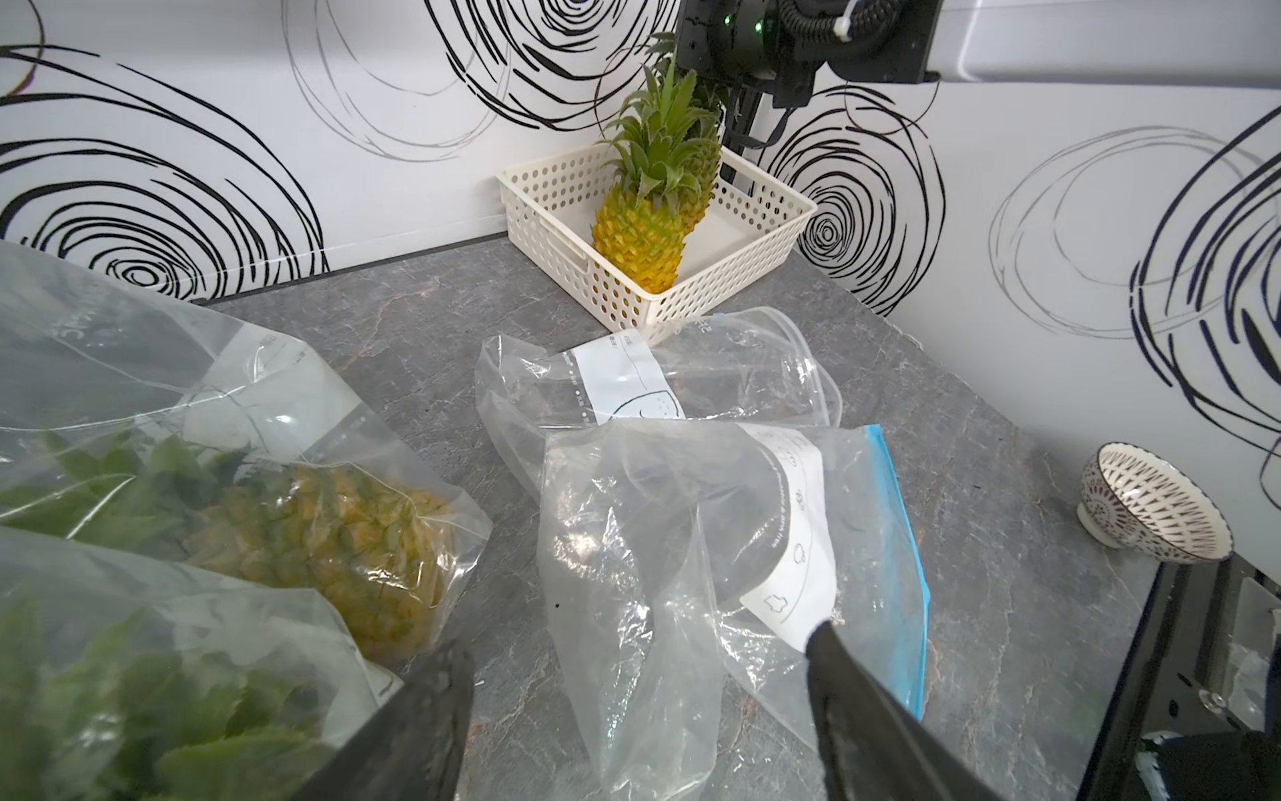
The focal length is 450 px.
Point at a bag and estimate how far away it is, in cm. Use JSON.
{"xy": [598, 379], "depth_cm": 38.2}
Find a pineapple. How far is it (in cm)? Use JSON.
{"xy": [638, 231], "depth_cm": 43.0}
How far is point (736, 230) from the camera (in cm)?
66.6
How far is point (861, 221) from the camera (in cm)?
65.4
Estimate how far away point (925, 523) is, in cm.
42.5
